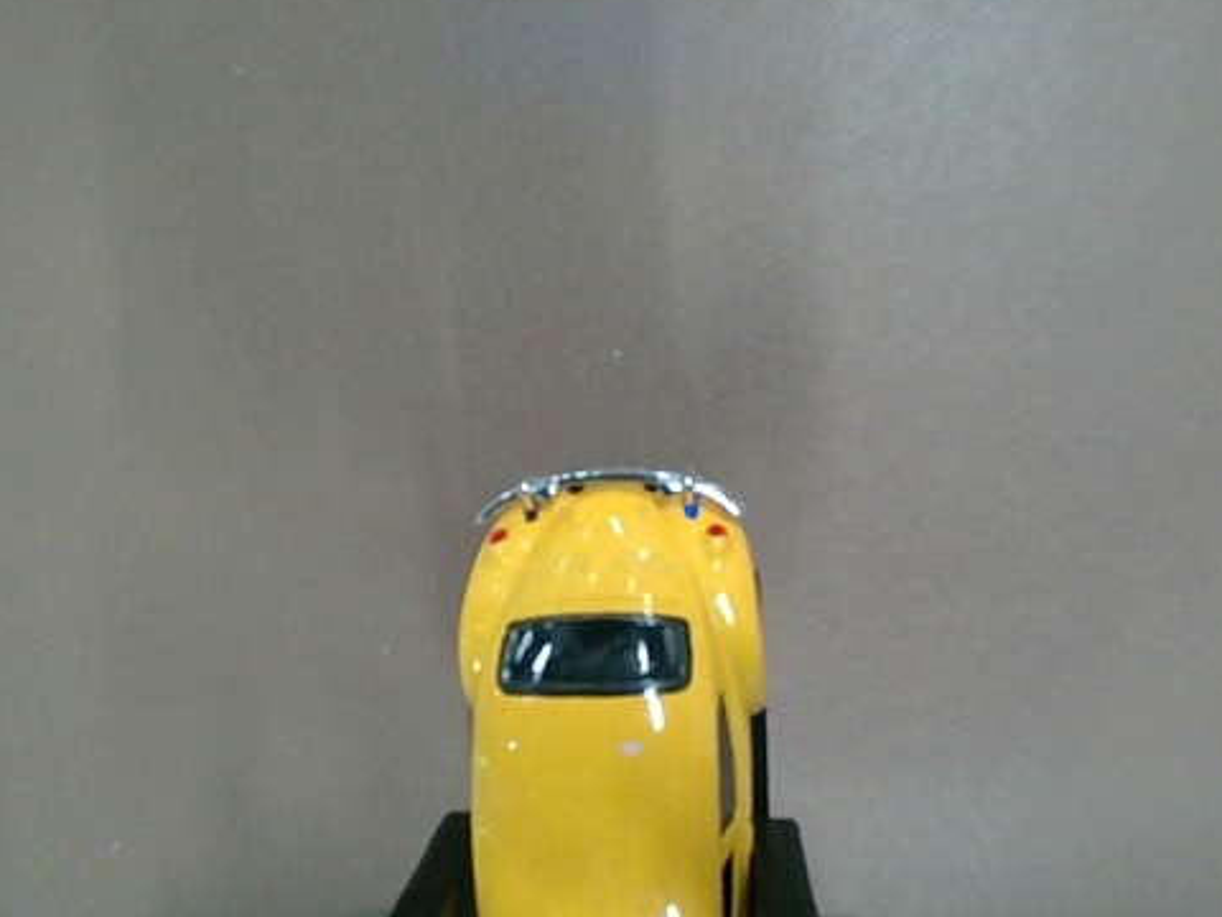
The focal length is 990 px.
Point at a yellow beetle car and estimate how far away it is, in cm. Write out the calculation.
Position in the image: (609, 625)
Endpoints: (472, 796), (754, 796)
Apparent size = 754 - 472 = 282 px
Real size ≈ 4.0 cm
Distance from the camera = focal length * real size / apparent size = 990 * 4.0 / 282 = 14.0 cm
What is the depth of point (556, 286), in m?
0.191
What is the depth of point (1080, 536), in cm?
19.4
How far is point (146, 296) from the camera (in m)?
0.193
